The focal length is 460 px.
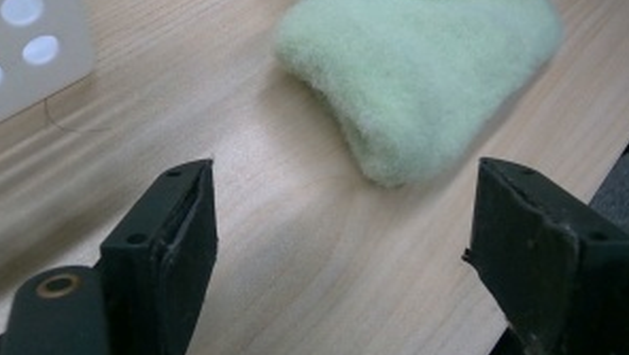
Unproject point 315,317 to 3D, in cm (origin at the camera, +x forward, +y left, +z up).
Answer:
(12.5, 0.0, -3.7)

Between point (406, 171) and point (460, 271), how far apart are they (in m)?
0.034

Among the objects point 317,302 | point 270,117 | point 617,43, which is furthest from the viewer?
point 617,43

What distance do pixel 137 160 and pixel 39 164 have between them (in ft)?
0.084

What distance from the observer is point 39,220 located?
12.0cm

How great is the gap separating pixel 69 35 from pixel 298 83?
0.229 ft

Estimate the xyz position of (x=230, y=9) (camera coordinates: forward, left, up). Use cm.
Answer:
(16.2, 3.0, 6.0)

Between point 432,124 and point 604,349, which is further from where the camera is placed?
point 432,124

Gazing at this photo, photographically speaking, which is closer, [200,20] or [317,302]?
[317,302]

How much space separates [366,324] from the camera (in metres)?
0.127

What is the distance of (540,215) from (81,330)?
71 mm

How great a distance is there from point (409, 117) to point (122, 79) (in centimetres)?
8.9

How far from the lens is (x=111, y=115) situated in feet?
0.444

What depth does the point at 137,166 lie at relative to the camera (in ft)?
0.430

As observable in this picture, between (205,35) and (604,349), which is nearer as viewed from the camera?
(604,349)

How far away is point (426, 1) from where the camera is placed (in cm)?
16.2

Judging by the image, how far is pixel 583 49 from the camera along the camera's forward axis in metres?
0.193

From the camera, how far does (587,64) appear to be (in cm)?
18.9

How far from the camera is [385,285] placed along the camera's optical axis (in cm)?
13.3

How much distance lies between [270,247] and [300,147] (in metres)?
0.034

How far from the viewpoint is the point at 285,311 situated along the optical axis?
0.124 metres

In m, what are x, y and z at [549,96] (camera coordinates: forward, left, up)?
(0.177, -0.091, 0.031)

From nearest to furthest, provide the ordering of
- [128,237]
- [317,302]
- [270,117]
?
[128,237], [317,302], [270,117]
